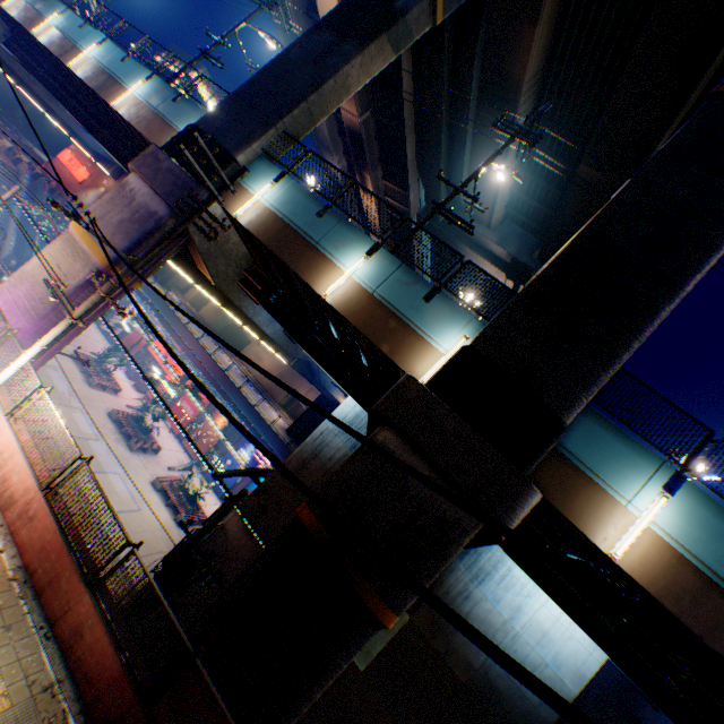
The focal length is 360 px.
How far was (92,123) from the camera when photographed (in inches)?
886

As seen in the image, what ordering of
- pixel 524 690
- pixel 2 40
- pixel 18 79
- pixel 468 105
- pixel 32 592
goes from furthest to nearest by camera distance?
pixel 18 79
pixel 2 40
pixel 468 105
pixel 524 690
pixel 32 592

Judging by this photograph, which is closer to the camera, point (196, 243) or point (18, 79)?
point (196, 243)

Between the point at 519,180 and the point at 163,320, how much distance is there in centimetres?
3113

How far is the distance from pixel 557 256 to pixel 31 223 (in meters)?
48.7

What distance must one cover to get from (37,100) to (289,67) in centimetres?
3307

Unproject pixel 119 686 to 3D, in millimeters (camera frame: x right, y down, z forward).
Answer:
(-4595, 6138, 6855)

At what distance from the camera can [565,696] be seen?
46.4ft

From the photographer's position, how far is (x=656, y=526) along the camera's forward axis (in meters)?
8.11

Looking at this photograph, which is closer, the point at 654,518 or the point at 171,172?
the point at 654,518

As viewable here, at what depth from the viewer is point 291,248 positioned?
1240 centimetres

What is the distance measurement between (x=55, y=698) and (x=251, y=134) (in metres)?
16.3

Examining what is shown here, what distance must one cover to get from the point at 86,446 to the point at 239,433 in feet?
38.8

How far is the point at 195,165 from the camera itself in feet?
28.2

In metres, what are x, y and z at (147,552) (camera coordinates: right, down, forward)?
(-11.81, 10.50, 19.94)

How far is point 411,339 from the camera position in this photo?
10.6 meters

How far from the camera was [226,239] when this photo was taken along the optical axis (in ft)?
47.9

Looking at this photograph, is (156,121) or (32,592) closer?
(32,592)

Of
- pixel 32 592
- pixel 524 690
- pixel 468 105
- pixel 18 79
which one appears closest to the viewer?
pixel 32 592

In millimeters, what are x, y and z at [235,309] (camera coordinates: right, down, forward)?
(-6876, -2868, 19734)

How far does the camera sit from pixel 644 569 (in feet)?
26.0

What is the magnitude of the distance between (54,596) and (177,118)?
57.5ft

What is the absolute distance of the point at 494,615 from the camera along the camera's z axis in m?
15.4
